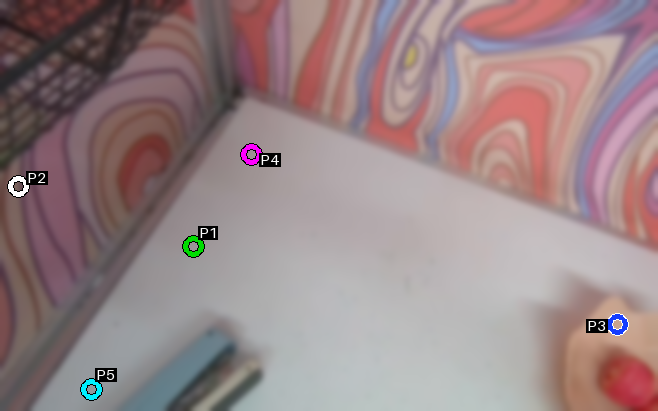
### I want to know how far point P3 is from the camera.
39.8 centimetres

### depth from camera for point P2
39.4 centimetres

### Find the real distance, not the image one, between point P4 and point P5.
30.8 centimetres

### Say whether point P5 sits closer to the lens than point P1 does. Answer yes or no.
yes

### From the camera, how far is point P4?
55.6 centimetres

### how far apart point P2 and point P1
15.0 centimetres

